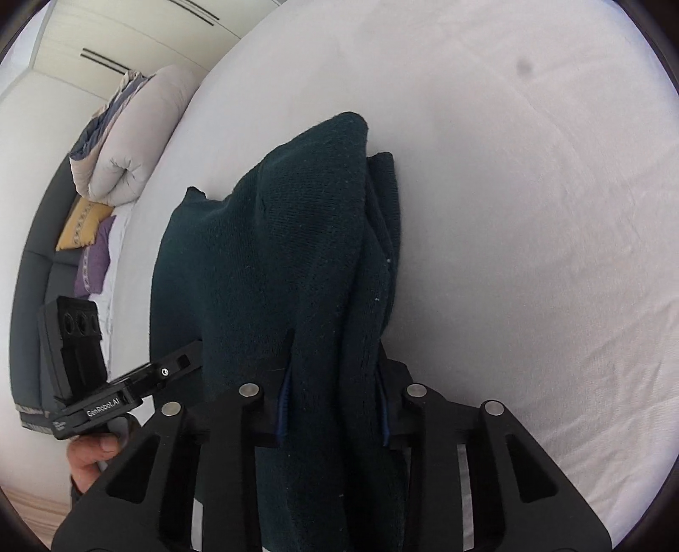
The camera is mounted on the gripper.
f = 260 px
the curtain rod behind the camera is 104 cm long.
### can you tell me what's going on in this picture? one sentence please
a black gripper is holding a dark green piece of cloth over a white-sheeted bed, with another hand-held gripper, some cushions and rolled-up bedding off to the left.

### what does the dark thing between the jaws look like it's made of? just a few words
soft knitted fabric

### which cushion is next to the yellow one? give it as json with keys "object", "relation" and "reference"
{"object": "purple cushion", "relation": "next to", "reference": "yellow cushion"}

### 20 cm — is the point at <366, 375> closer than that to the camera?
Yes

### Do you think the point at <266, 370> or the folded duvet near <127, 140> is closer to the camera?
The point at <266, 370>.

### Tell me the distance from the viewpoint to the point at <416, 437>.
Roughly 6.0 cm.

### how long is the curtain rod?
the curtain rod is 104 cm long.

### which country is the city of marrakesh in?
marrakesh is in morocco.

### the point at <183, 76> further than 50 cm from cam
Yes

